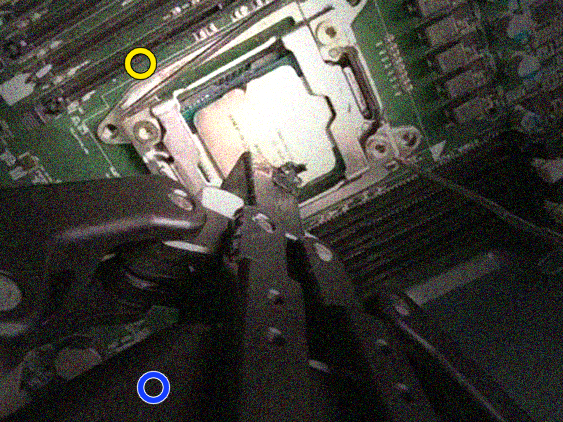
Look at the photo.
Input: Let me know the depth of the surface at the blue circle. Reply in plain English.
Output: Approximately 7.0 cm.
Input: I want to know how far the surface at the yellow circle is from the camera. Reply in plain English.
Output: It's 18.0 cm away.
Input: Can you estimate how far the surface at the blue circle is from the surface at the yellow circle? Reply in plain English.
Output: Around 13.6 cm.
